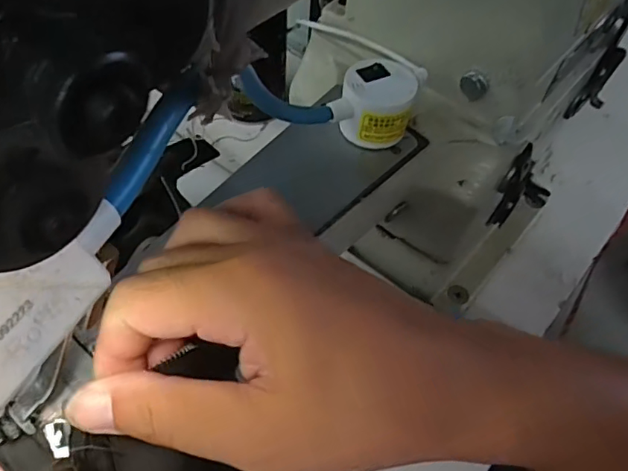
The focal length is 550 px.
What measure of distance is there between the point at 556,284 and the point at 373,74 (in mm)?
252

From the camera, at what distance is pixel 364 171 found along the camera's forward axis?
0.901ft

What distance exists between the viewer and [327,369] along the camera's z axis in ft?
0.52

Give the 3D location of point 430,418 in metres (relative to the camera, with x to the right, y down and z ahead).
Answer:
(0.035, 0.055, 0.166)

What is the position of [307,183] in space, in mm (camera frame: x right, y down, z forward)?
(-3, -26, 270)

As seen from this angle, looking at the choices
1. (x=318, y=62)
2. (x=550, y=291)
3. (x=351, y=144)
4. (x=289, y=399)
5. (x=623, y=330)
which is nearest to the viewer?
(x=289, y=399)

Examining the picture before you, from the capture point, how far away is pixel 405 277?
387 mm

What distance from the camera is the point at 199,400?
0.552 ft

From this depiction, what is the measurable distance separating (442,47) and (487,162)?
2.60 inches

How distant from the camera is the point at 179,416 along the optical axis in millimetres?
167

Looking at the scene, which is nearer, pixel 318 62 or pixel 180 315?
pixel 180 315

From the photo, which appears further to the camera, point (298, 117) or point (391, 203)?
point (391, 203)

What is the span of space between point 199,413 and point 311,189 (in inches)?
5.18

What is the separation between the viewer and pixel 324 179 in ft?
0.89

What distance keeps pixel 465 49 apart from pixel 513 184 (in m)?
0.09

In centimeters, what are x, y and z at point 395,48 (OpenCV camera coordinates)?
(4.5, -10.3, 30.3)

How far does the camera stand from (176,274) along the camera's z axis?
0.17 meters

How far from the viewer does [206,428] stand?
16.6 cm

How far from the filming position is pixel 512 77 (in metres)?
0.27

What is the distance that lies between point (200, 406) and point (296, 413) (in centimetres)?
3.1

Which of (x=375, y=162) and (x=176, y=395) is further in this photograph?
(x=375, y=162)

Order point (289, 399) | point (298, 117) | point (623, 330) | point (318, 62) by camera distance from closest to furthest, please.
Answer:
point (289, 399), point (298, 117), point (318, 62), point (623, 330)
